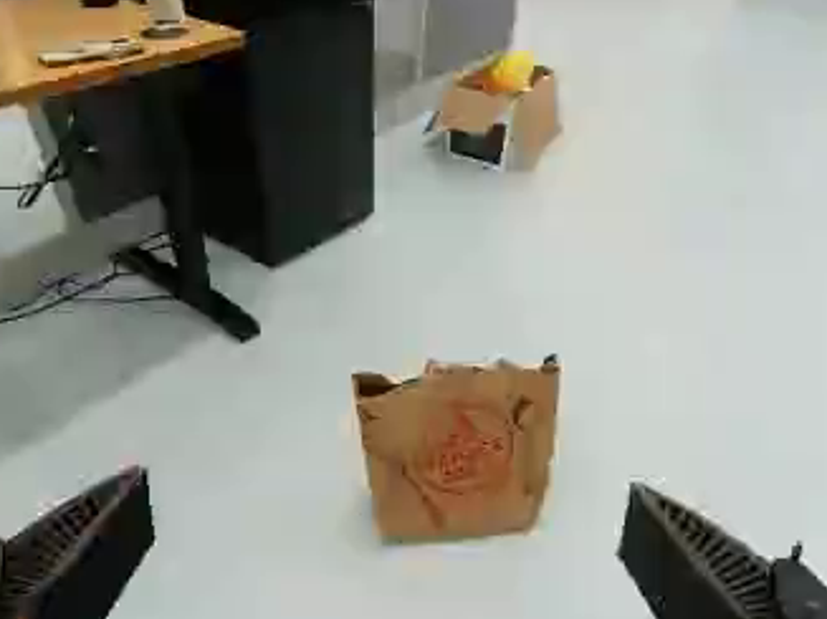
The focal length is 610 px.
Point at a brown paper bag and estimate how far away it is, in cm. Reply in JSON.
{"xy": [456, 458], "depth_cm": 105.6}
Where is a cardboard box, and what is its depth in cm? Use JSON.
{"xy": [539, 120], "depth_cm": 239.9}
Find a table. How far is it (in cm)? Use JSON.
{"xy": [132, 56], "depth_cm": 99.4}
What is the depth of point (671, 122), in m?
2.77
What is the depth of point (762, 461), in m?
1.27
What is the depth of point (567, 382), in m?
1.45
